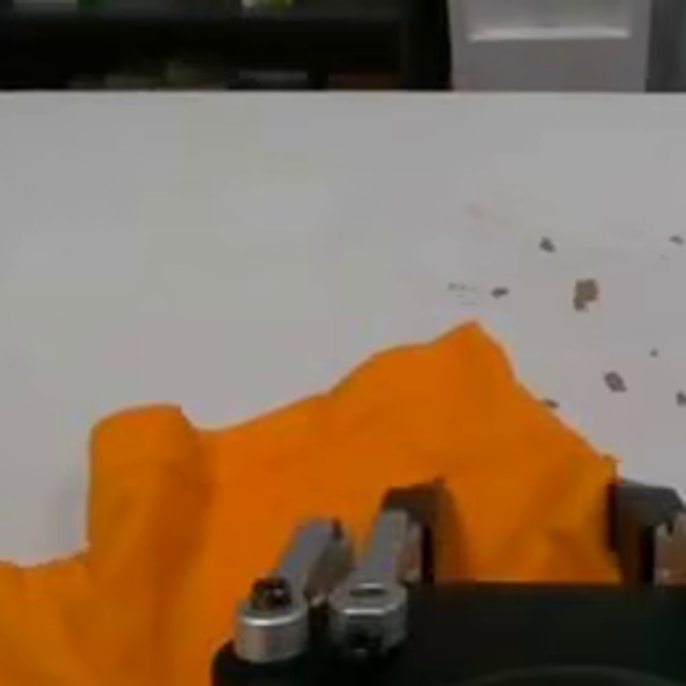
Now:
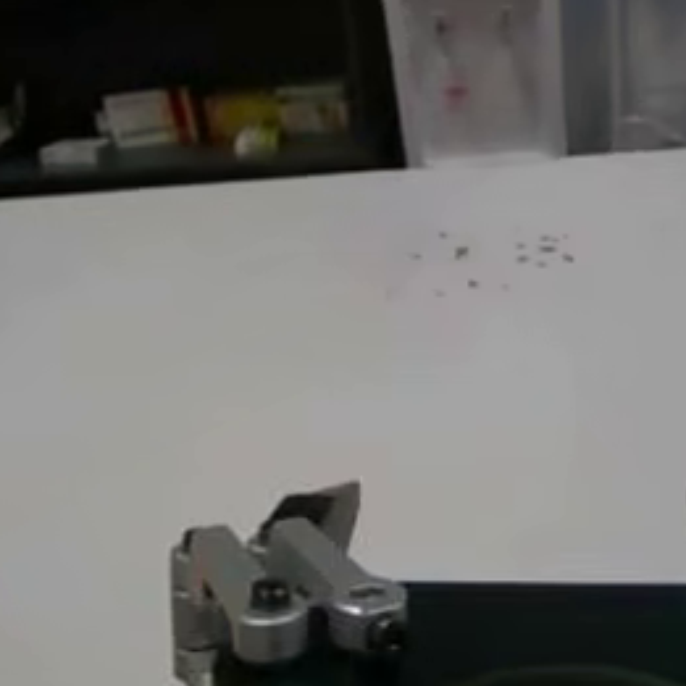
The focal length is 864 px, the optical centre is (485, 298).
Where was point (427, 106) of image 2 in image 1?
out of view
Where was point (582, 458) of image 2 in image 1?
out of view
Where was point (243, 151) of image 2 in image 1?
[251, 1]
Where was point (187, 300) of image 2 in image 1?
[68, 363]
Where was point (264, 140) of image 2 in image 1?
out of view
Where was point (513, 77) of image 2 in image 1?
out of view
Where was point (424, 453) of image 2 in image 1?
out of view
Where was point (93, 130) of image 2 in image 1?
out of view
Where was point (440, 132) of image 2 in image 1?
out of view
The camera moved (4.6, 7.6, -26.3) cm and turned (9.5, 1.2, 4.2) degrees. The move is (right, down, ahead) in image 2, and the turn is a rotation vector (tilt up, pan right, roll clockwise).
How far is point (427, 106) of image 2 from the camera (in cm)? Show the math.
In image 1: out of view, so can't triangulate
Estimated depth ≈ 155.7 cm
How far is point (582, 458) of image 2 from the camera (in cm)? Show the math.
In image 1: out of view, so can't triangulate
Estimated depth ≈ 37.3 cm
